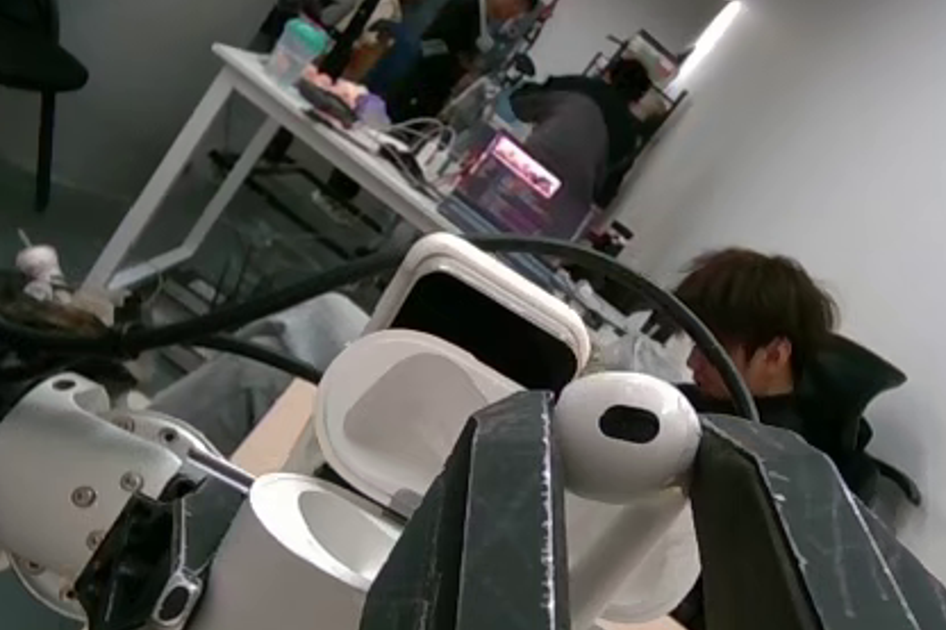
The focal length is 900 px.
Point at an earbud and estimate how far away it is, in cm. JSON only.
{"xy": [626, 428], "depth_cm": 10.0}
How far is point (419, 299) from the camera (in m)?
0.191
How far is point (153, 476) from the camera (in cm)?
24.1
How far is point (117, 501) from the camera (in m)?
0.236
